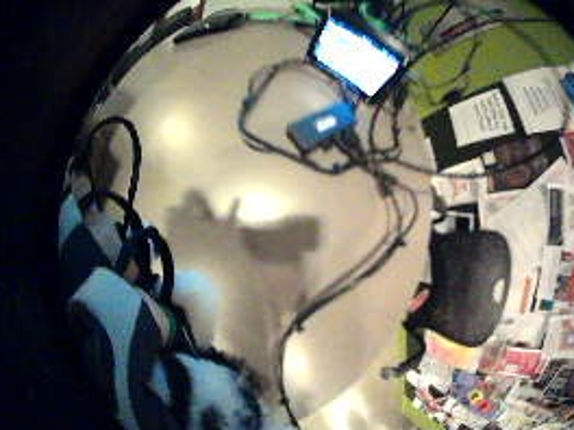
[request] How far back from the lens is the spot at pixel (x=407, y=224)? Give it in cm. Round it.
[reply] Approximately 20 centimeters
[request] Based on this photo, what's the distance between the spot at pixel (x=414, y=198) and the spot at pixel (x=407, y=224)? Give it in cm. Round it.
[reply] Approximately 4 centimeters
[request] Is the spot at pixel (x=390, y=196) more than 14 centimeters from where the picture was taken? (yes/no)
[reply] Yes
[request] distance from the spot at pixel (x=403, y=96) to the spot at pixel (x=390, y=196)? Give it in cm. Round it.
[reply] Approximately 19 centimeters
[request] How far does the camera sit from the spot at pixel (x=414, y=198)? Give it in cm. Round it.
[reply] Approximately 21 centimeters
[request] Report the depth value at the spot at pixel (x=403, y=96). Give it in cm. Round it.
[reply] Approximately 21 centimeters
